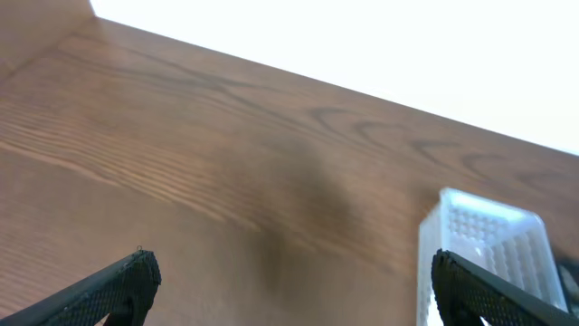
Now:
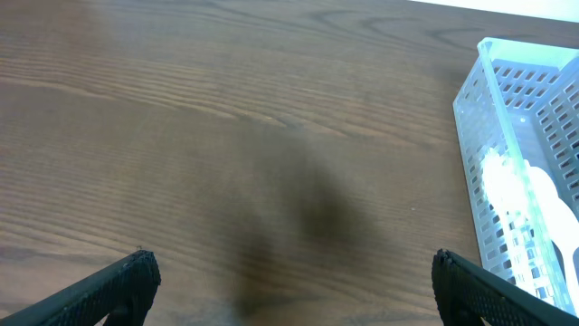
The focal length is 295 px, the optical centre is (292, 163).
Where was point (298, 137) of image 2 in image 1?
[275, 247]
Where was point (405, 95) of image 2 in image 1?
[379, 212]
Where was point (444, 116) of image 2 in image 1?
[409, 239]
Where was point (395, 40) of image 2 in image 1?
[381, 149]
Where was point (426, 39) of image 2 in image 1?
[409, 151]
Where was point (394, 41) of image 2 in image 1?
[380, 150]
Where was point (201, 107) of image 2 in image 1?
[195, 204]
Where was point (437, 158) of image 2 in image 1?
[395, 284]
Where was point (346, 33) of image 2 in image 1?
[337, 137]
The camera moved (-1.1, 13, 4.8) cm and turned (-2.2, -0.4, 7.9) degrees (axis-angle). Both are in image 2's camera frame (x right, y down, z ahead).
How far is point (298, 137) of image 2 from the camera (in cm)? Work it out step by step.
Match in image 1: (275, 247)
Lens distortion: small
Without the rotation = (275, 247) rotated by (2.2, 0.4, -7.9) degrees = (288, 236)
Parallax in y = 236 - 137 = 99 px
Pixels from centre = 236 - 163 = 73 px
Depth = (focal length × move down - pixels from centre × move ahead) / parallax = (295 × 13 - 73 × 4.8) / 99 = (3835 - 350.4) / 99 = 3484.6 / 99 = 35.2 cm
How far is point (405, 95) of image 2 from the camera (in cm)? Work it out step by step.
Match in image 1: (379, 212)
Lens distortion: small
Without the rotation = (379, 212) rotated by (2.2, 0.4, -7.9) degrees = (386, 188)
Parallax in y = 188 - 95 = 93 px
Pixels from centre = 188 - 163 = 25 px
Depth = (focal length × move down - pixels from centre × move ahead) / parallax = (295 × 13 - 25 × 4.8) / 93 = (3835 - 120) / 93 = 3715 / 93 = 39.9 cm
